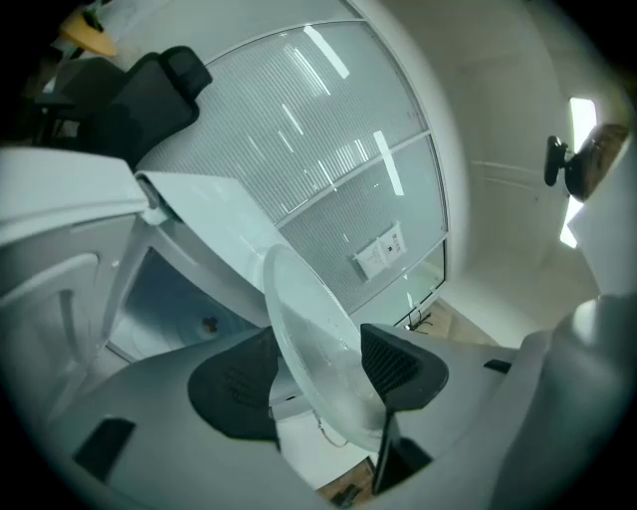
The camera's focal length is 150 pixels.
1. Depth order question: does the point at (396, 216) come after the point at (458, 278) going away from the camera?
No.
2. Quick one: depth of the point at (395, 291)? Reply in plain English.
In this image, the depth of the point at (395, 291) is roughly 148.8 centimetres.
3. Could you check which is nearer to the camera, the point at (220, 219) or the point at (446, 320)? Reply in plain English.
Between the point at (220, 219) and the point at (446, 320), the one closer to the camera is the point at (220, 219).
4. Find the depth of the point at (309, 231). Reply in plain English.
Judging by eye, the point at (309, 231) is 92.7 centimetres from the camera.
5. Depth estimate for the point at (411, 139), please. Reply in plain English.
Along the camera's viewing axis, the point at (411, 139) is 83.8 centimetres out.
